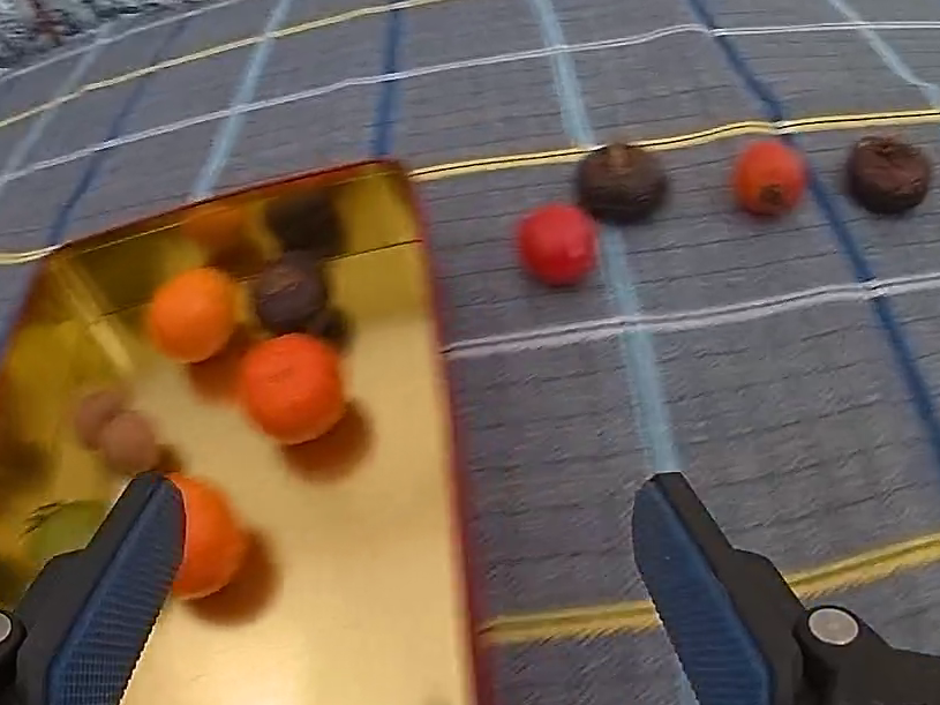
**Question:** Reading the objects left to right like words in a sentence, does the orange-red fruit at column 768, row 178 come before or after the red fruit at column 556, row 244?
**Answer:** After.

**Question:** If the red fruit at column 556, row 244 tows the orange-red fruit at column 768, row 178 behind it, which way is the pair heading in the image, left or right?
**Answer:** Left.

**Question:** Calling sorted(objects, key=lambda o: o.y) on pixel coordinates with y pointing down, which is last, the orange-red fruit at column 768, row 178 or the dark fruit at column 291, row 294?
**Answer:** The dark fruit.

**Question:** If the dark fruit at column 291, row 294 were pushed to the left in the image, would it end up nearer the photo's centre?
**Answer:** No.

